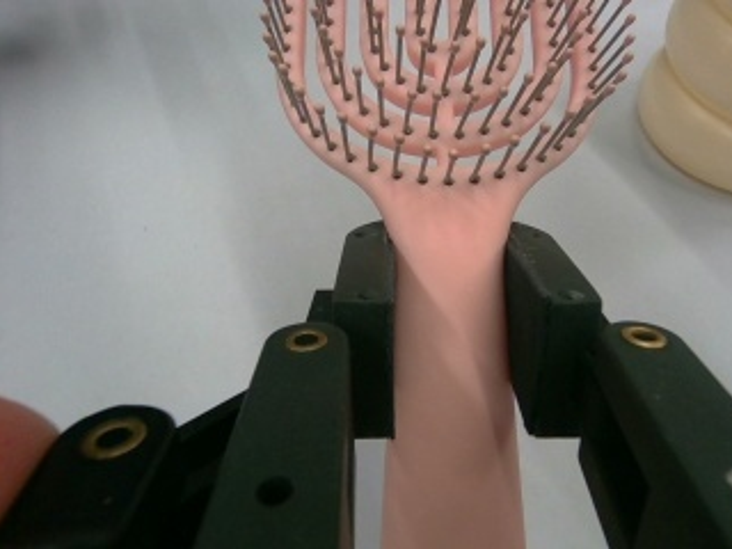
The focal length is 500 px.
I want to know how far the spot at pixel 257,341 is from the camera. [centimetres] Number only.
19

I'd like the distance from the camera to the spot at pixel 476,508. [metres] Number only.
0.09

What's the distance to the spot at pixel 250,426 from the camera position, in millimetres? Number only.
58

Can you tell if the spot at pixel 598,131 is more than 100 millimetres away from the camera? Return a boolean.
True

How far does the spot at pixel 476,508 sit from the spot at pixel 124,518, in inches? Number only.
2

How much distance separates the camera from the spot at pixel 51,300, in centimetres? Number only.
21

